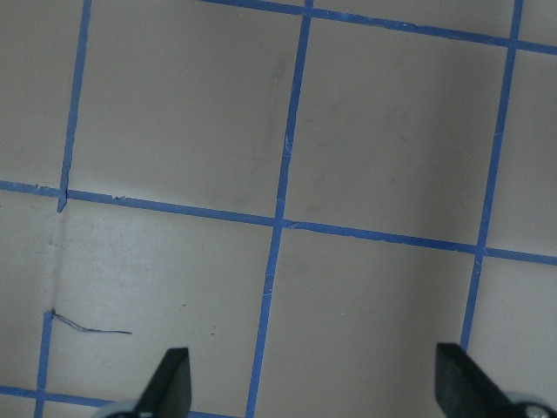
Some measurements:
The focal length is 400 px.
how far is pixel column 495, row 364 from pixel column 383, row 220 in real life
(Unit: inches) 8.7 in
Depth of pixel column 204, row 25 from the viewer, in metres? 0.450 m
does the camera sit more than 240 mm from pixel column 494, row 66 yes
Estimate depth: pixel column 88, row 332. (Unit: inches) 18.4 in
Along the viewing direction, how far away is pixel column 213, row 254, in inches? 18.3 in
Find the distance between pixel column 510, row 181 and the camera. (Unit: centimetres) 46.8 cm
